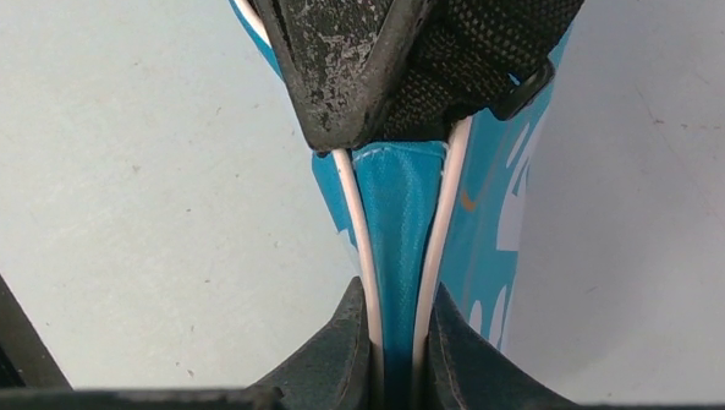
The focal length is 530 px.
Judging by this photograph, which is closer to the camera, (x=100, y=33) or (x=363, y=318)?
(x=363, y=318)

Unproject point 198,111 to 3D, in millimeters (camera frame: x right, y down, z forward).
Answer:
(-93, -53, 315)

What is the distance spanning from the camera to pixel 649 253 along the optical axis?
337 mm

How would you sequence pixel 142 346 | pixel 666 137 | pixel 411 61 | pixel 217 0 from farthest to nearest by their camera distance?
pixel 666 137 → pixel 217 0 → pixel 142 346 → pixel 411 61

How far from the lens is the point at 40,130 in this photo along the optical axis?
305 millimetres

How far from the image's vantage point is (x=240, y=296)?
30.7 cm

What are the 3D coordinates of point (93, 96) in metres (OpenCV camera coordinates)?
(-0.149, -0.060, 0.310)

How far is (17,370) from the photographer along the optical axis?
0.967 feet

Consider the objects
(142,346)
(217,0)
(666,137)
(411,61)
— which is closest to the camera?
(411,61)

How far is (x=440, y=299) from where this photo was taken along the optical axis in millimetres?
125

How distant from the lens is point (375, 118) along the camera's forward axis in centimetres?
9.5

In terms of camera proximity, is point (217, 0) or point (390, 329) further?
point (217, 0)

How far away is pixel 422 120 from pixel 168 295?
0.809 ft

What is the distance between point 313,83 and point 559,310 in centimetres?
28.1

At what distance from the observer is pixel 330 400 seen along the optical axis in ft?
0.233

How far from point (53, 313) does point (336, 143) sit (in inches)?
10.44

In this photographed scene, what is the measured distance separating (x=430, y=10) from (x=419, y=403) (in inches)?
2.76

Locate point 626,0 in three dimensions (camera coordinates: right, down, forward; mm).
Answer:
(182, -141, 354)

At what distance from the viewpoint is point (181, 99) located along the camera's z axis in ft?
1.033

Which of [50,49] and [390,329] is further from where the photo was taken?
[50,49]

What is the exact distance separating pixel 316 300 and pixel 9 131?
0.190m

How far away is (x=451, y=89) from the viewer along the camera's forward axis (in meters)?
0.095

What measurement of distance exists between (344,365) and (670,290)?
0.328m
